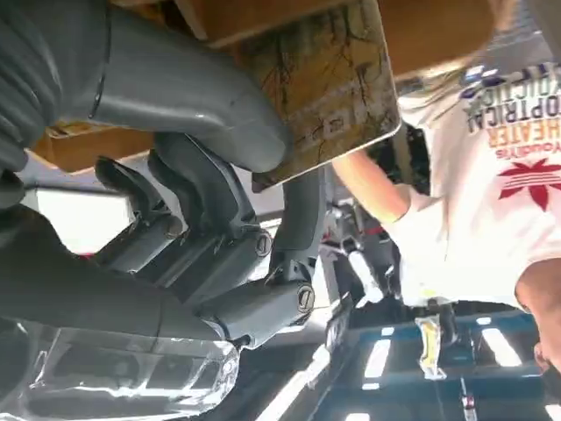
> What's the depth of pixel (514, 229) in this frame?
75.6 cm.
> Quick sanity check: pixel (516, 165) more than 160 cm out from the camera?
No.
> What's the z-distance of pixel (551, 241) from the camera?
73.8 cm.
